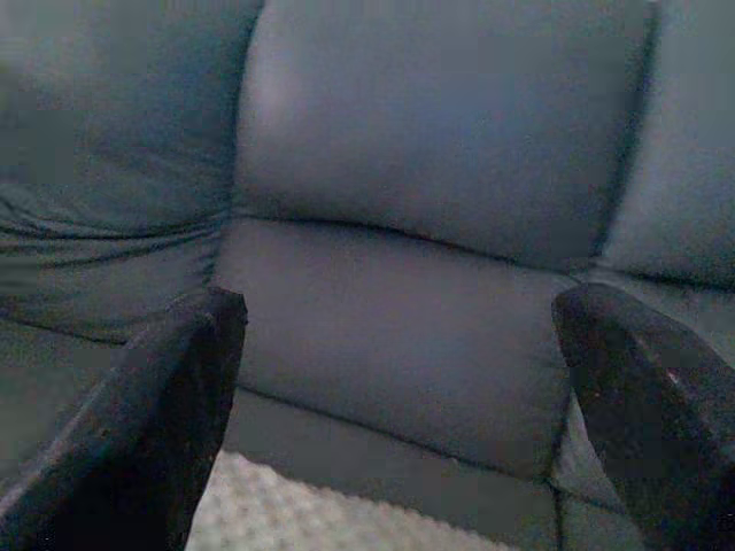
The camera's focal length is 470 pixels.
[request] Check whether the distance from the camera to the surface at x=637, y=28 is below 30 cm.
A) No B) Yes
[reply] A) No
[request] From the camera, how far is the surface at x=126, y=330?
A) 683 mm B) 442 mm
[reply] A) 683 mm
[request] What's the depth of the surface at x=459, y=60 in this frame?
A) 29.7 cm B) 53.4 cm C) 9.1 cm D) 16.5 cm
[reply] B) 53.4 cm
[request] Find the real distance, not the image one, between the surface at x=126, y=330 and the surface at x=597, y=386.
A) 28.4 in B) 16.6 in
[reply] A) 28.4 in
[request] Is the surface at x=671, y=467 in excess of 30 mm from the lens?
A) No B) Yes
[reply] B) Yes
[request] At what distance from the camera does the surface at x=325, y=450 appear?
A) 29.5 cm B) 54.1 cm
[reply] B) 54.1 cm
